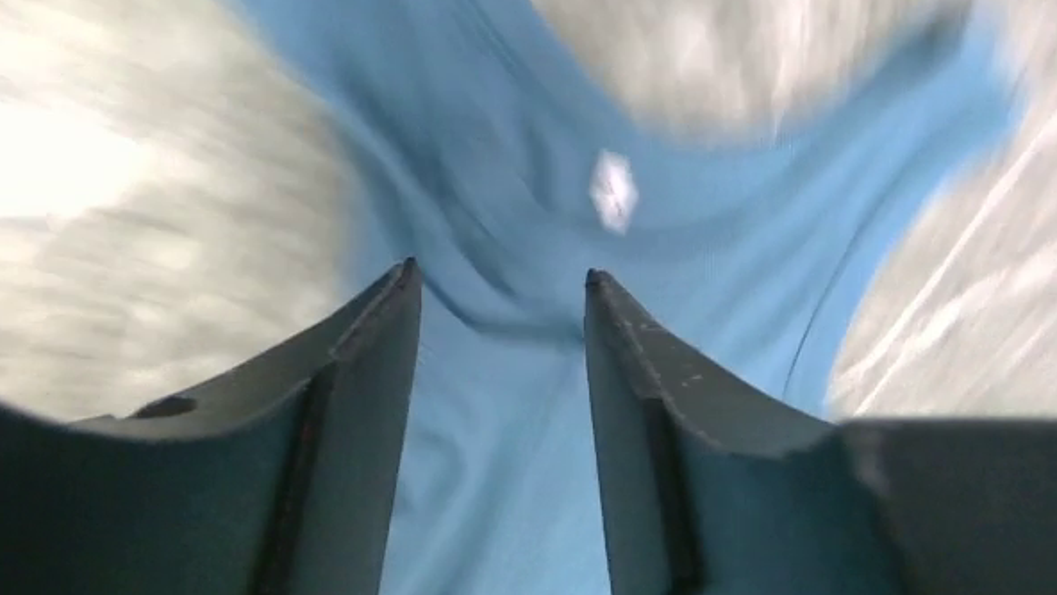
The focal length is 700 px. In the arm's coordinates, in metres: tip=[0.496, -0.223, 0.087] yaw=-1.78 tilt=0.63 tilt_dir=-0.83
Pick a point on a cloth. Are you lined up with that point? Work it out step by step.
Cloth: at (506, 172)
Going straight down, the gripper lands at: (421, 179)
Offset right in the picture ≈ 0.027 m
Offset up in the picture ≈ -0.001 m
Picture right, in the arm's axes = (cos(yaw), sin(yaw)) = (cos(-1.78), sin(-1.78)) = (-0.208, -0.978)
Picture up, in the arm's axes = (-sin(yaw), cos(yaw)) = (0.978, -0.208)
Move = offset right × picture right + offset up × picture up = 0.027 × (-0.208, -0.978) + (-0.001) × (0.978, -0.208) = (-0.007, -0.026) m
New position = tip + move = (0.496, -0.223) + (-0.007, -0.026) = (0.489, -0.249) m
Length of the move = √((-0.007)² + (-0.026)²) = 0.027 m
Lined up (within 0.02 m)? 0.027 ≥ 0.02, so no
